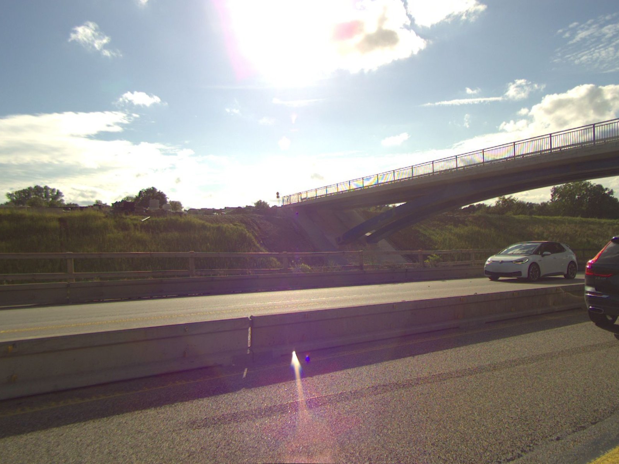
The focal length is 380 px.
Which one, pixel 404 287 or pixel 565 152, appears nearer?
pixel 404 287

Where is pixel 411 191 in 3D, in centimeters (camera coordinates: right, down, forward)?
(1058, -409, 4016)

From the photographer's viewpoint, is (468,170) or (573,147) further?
(468,170)

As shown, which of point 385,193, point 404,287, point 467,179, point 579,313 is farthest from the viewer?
point 385,193

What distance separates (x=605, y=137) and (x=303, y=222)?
37105mm

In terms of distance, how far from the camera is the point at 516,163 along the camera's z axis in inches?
1116

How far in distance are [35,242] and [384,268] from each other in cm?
3630

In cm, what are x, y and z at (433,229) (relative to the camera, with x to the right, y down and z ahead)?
(2140, -41, 6671)

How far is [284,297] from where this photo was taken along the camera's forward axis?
31.3ft

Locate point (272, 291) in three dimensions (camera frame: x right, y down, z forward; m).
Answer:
(-1.04, 1.58, 10.50)

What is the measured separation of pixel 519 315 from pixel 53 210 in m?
49.4

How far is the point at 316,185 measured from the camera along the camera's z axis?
2016 inches

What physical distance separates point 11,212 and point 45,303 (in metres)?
40.4

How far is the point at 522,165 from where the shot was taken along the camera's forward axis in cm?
2928

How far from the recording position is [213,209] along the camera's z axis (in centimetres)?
6415

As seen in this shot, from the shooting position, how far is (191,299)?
8.80 meters

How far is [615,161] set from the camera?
2522 centimetres

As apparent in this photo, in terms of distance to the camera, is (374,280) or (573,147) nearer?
(374,280)

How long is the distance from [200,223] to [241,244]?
6113 millimetres

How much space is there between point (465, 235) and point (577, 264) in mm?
66057

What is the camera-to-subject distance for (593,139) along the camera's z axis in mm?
24023

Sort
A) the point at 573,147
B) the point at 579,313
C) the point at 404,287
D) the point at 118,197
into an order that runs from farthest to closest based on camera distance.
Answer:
1. the point at 118,197
2. the point at 573,147
3. the point at 404,287
4. the point at 579,313

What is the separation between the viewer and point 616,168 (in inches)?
1159
